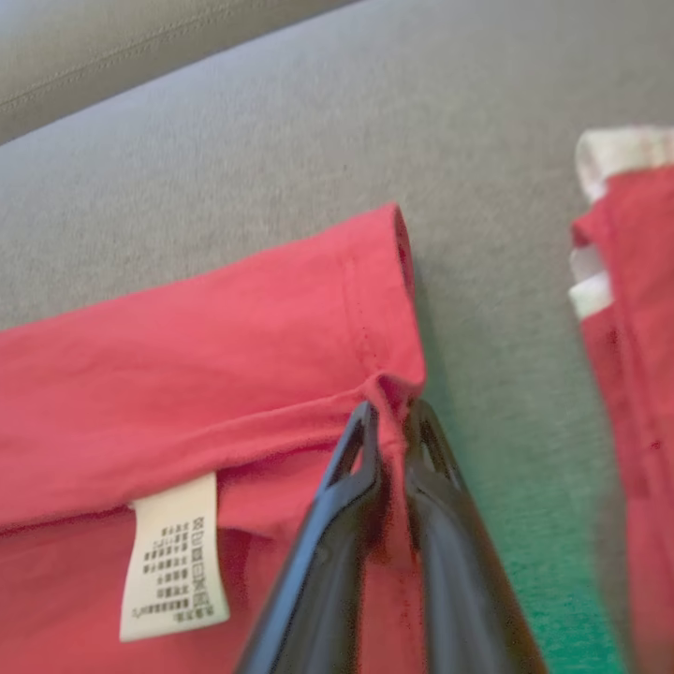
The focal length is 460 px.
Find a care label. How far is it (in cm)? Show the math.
Pixel: (174, 597)
Endpoints: (161, 492), (175, 632)
Span in the image = sqrt((175 - 161)^2 + (632 - 492)^2) = 141 px
Actual span ≈ 3.4 cm
Depth = focal length * actual span / span in the image = 460 * 3.4 / 141 = 11.1 cm
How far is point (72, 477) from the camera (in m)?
0.13
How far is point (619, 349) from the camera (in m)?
0.12
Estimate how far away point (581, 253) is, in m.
0.13
